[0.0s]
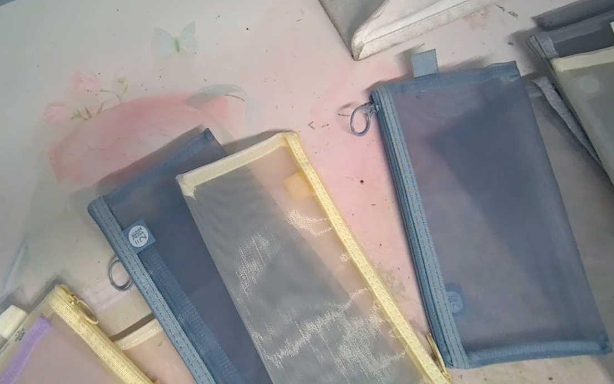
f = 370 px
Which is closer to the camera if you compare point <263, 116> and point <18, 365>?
point <18, 365>
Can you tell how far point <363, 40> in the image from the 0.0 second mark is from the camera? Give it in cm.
36.4 centimetres
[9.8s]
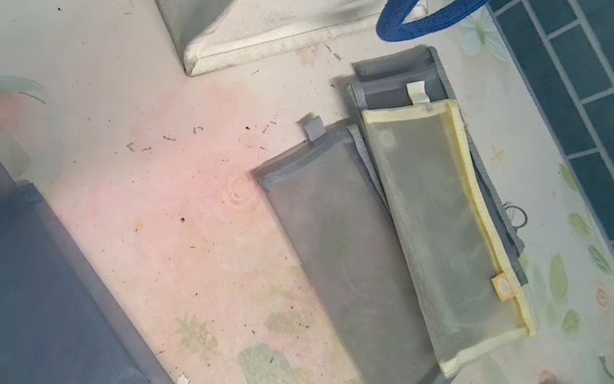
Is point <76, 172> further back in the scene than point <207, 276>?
no
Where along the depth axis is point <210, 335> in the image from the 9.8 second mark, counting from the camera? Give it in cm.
26.0 centimetres
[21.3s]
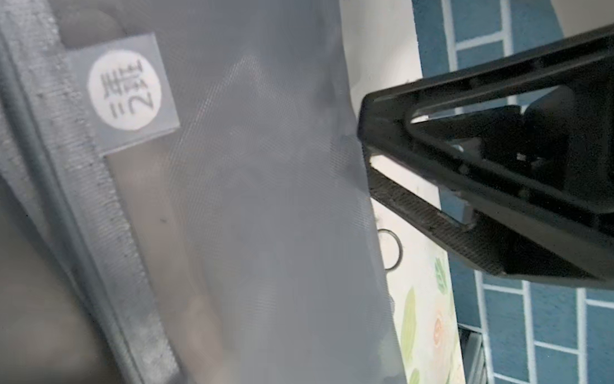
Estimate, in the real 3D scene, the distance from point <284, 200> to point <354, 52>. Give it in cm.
11.2 centimetres
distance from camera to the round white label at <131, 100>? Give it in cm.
9.1 centimetres
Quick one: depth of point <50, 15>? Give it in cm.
7.2 centimetres
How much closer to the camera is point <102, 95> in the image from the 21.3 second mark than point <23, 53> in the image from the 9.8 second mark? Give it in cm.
13.9 centimetres
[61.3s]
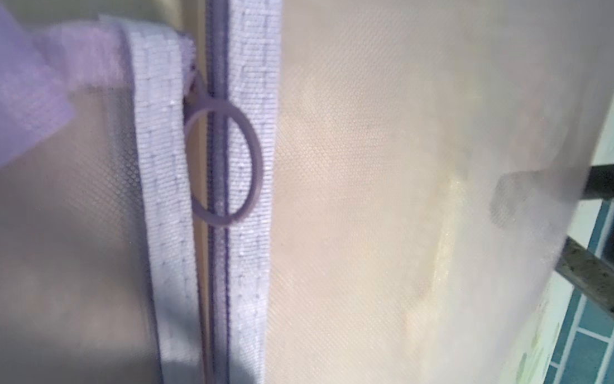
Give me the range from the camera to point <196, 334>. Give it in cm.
8.9 centimetres
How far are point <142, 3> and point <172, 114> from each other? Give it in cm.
1.9 centimetres
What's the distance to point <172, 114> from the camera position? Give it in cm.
6.8 centimetres
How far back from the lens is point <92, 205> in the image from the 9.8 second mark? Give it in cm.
23.1 centimetres
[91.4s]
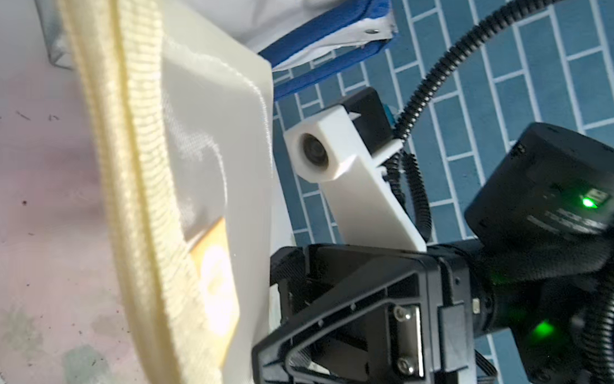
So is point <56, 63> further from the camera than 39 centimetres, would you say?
no
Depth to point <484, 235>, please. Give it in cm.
24.6 centimetres
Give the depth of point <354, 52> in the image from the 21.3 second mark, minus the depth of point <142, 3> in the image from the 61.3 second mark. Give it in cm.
16.4 centimetres
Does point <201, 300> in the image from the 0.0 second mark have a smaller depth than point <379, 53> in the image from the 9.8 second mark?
yes
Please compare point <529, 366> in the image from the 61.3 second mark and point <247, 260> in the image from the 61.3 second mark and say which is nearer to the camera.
point <247, 260> in the image from the 61.3 second mark
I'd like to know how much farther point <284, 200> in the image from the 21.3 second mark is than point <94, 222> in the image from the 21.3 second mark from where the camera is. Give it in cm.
7.1 centimetres
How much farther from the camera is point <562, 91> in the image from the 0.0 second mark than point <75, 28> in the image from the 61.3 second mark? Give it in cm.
34.1 centimetres
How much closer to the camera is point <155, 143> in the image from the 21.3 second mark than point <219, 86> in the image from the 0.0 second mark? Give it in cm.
24.3 centimetres
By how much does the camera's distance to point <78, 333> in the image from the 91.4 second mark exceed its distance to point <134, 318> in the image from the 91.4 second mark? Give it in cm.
17.5 centimetres
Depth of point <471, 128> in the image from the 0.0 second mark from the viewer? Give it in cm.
37.2 centimetres
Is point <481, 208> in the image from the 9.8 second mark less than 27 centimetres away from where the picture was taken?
no
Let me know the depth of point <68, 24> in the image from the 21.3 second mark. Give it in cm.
7.6 centimetres
